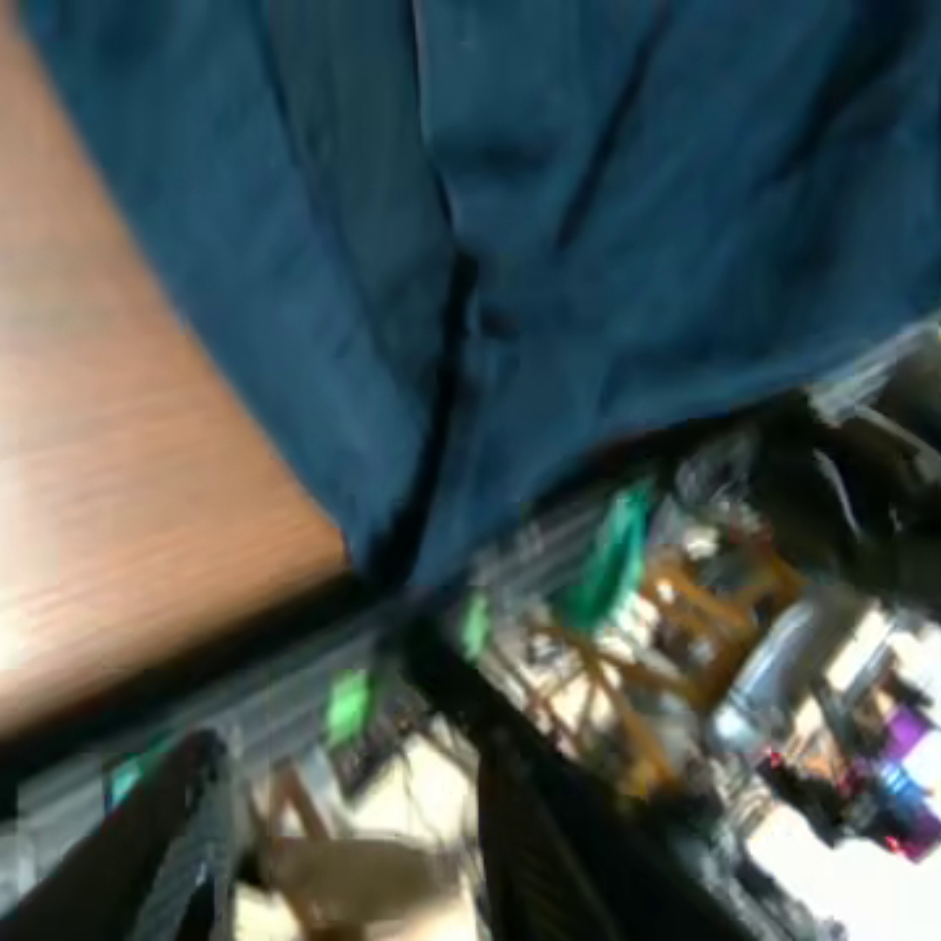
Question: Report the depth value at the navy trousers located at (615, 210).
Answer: 26.9 cm or so.

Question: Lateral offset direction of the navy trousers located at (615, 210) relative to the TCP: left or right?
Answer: For the navy trousers located at (615, 210), it's right.

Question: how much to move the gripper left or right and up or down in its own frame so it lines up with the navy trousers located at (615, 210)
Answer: The gripper should go 8.2 cm right and 2.8 cm up.

